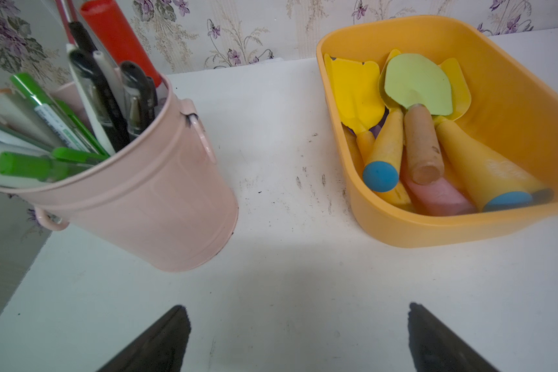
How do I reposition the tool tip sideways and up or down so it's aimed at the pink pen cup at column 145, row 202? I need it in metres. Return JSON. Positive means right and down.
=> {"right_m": -0.088, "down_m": -0.027}
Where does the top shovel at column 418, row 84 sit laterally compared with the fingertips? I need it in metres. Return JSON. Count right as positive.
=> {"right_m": 0.125}
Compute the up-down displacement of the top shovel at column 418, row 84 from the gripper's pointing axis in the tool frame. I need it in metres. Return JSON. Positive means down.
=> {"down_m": -0.079}
